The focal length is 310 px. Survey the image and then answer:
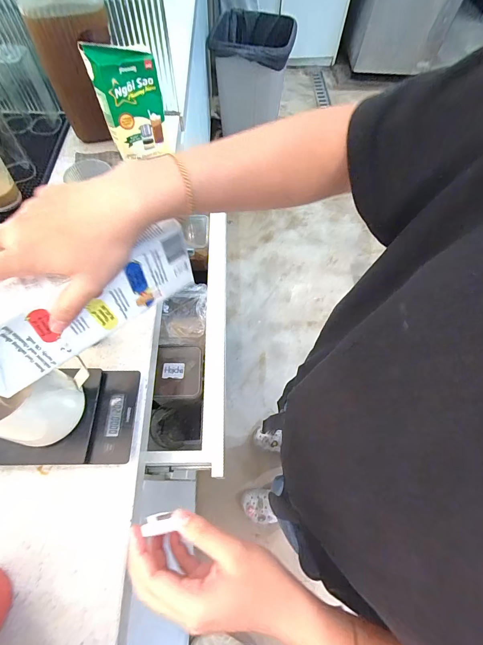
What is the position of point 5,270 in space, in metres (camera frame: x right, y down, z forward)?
(-0.159, -0.035, 0.213)

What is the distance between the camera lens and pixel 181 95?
1986mm

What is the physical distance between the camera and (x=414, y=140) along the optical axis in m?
0.229

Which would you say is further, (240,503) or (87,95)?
(240,503)

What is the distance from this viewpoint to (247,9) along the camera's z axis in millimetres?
1487

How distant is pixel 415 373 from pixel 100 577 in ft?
1.320

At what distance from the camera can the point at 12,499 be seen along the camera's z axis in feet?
1.251

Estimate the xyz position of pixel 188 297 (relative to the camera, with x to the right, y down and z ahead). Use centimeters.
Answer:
(-10.7, -5.0, 63.7)

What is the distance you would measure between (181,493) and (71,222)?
3.373 feet

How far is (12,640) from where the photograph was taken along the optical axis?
323mm

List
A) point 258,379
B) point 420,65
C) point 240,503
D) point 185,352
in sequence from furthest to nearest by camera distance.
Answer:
point 420,65
point 258,379
point 240,503
point 185,352

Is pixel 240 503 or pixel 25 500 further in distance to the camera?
pixel 240 503

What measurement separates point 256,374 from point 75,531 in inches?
35.72

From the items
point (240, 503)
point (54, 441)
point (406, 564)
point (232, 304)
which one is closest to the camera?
point (406, 564)

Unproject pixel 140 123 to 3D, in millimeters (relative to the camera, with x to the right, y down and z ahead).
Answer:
(-190, -374, 590)

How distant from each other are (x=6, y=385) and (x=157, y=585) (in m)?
0.188

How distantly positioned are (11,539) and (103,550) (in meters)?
0.107

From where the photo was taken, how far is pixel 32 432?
0.348 metres

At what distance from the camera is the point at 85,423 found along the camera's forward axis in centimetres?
41.2

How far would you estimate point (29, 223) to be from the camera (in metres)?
0.212

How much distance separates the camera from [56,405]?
367 mm

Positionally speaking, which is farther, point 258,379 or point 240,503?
point 258,379
